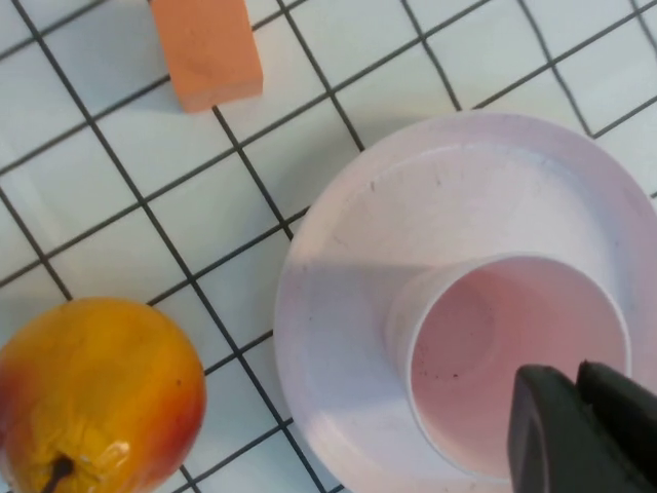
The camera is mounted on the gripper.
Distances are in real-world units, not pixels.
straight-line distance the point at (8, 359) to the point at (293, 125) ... 15 centimeters
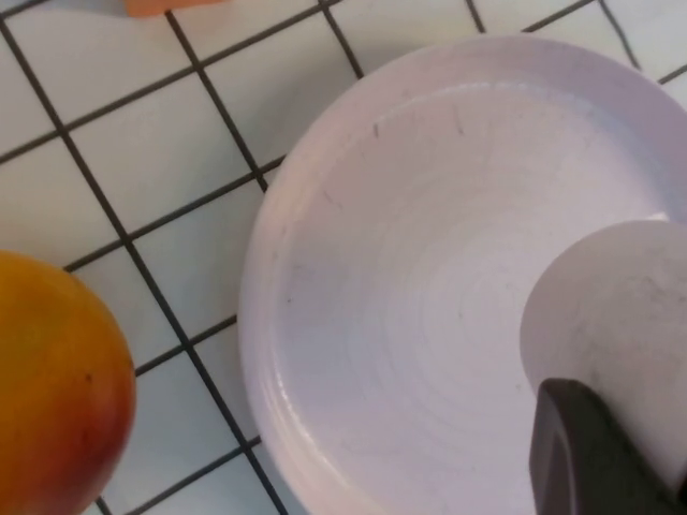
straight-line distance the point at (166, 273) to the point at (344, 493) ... 9 centimeters
